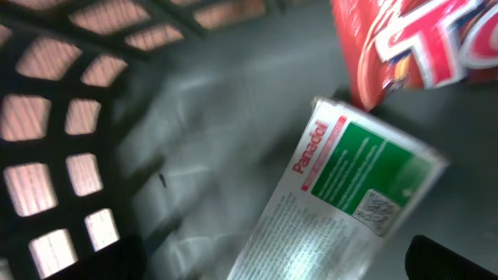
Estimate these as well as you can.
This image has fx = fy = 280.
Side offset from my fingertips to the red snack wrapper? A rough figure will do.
2 inches to the right
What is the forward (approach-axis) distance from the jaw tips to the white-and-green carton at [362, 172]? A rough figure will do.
1 inch
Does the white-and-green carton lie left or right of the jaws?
right
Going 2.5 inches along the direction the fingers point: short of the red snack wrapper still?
no
